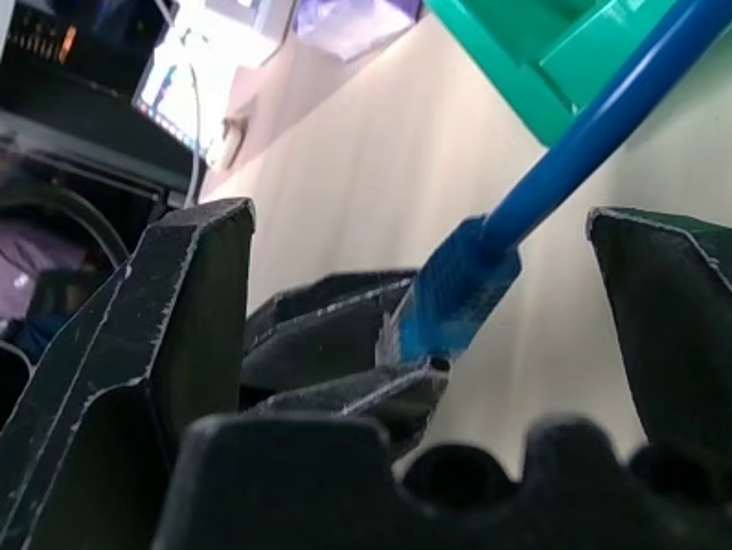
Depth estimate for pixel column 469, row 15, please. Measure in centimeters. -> 20.5 cm
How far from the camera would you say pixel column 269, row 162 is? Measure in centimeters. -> 52.6 cm
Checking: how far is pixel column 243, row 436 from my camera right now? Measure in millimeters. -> 63 mm
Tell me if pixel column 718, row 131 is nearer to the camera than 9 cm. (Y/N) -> N
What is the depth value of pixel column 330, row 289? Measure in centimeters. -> 12.8 cm
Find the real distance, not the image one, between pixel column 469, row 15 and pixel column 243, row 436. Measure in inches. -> 6.8 in
